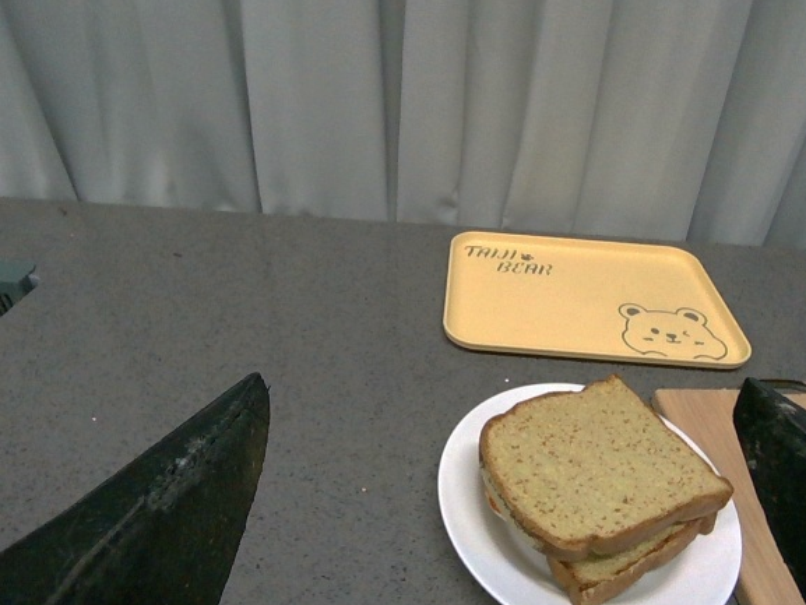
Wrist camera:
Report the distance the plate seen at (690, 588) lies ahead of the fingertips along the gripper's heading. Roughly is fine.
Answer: ~12 centimeters.
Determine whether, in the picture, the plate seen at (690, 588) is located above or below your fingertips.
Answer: Below.
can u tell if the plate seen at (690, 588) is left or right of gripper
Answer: Right.
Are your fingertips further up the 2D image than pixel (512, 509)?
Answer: Yes.
